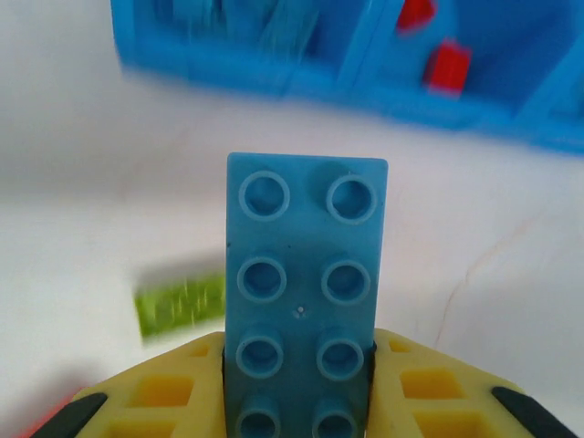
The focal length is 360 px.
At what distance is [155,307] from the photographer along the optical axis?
0.222m

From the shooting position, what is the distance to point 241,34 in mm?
285

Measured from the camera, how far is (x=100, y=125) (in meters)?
0.252

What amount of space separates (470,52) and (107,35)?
12.36 inches

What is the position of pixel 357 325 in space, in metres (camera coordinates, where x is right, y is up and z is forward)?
(0.014, -0.022, 0.075)

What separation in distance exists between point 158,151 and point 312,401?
0.227 m

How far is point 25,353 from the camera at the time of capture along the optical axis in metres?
0.216

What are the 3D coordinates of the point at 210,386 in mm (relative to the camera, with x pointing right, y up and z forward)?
(-15, -31, 66)

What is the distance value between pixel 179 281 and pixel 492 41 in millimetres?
327

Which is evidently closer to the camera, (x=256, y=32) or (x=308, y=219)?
(x=308, y=219)

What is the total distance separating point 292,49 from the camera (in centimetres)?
28.7

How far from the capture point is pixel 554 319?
0.330 metres

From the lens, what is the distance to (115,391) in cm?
6.3

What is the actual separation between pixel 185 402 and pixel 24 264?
0.716ft

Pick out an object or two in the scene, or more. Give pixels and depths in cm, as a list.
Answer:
- blue tray [228,68]: 23.5 cm
- light blue brick [306,274]: 7.3 cm

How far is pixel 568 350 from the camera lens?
328 mm

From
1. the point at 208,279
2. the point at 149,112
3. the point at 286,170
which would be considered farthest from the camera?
the point at 149,112

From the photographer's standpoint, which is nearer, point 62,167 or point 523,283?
point 62,167
